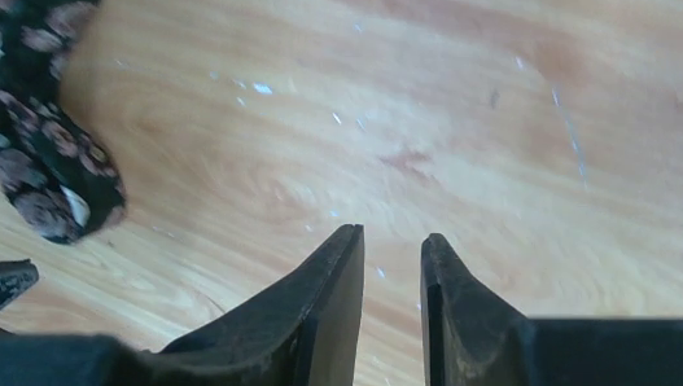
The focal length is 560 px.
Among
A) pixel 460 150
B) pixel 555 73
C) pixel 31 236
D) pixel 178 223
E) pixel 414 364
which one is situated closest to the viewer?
pixel 555 73

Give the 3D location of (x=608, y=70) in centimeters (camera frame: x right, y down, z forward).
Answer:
(10.0, -4.6, 19.6)

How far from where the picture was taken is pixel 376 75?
234 millimetres

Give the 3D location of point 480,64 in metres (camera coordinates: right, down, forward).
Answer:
(0.056, -0.052, 0.215)

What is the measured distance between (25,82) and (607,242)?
0.922 ft

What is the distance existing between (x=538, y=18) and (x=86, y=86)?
22.7 cm

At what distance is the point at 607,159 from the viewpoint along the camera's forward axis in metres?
0.206

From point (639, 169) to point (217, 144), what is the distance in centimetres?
19.1

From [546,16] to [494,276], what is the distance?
11.1cm

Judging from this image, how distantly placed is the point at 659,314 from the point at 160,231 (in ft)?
0.806

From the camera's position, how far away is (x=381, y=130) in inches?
9.47

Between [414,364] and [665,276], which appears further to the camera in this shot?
[414,364]

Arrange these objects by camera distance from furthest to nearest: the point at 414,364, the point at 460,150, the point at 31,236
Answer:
the point at 31,236
the point at 414,364
the point at 460,150

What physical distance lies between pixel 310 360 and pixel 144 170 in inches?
9.46

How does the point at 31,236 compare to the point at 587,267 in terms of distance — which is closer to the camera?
the point at 587,267

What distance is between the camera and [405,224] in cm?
25.0

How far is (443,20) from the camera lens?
21.6 cm

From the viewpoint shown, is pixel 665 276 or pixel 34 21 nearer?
pixel 665 276

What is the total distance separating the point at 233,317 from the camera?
9.0 cm

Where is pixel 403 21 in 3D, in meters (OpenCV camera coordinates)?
(0.026, -0.070, 0.222)

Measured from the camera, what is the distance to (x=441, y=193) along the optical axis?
0.238 metres

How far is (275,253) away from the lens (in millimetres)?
283

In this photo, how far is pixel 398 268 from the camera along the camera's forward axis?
258 millimetres
